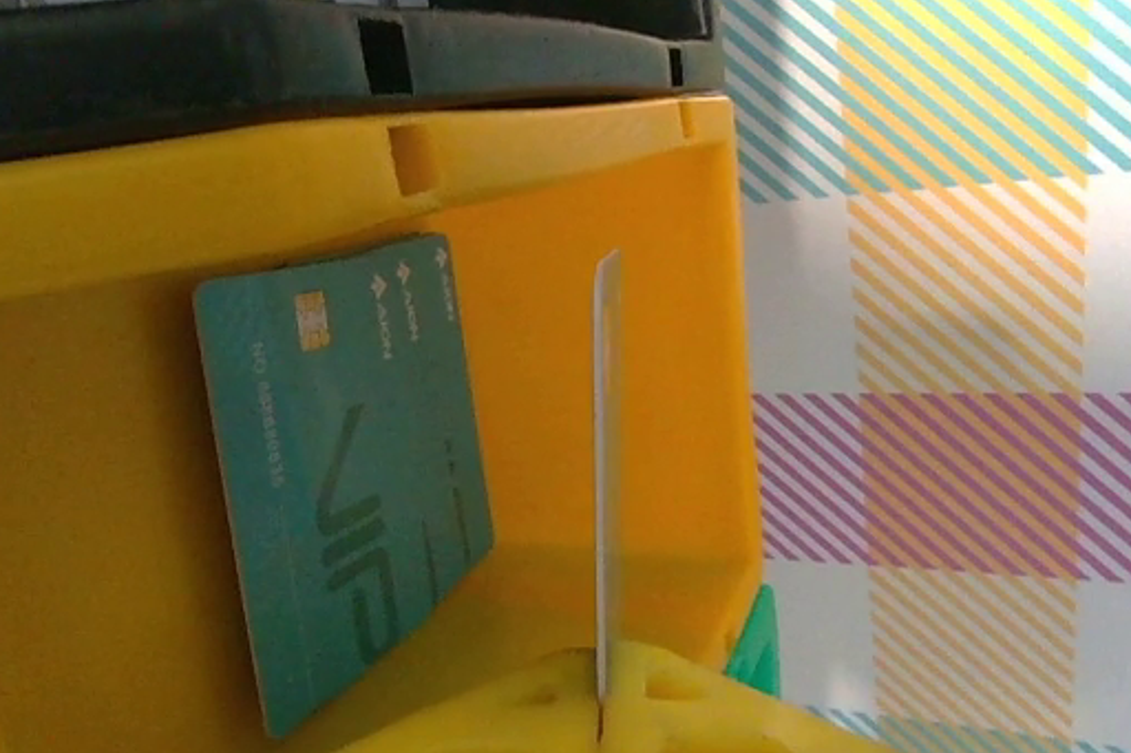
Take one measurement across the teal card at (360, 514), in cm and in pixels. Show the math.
Real span ≈ 8.5 cm
Endpoints: (318, 260), (384, 652)
Span in the image = √((384 − 318)² + (652 − 260)²) = 398 px
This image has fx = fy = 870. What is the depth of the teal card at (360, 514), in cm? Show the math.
Distance = focal length × real span ÷ span in the image = 870 × 8.5 ÷ 398 = 18.6 cm
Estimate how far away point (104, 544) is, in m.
0.135
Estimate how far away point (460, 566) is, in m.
0.217
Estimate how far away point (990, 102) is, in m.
0.325
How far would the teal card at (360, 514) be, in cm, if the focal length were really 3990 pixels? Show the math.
Distance = focal length × real span ÷ span in the image = 3990 × 8.5 ÷ 398 = 85.2 cm
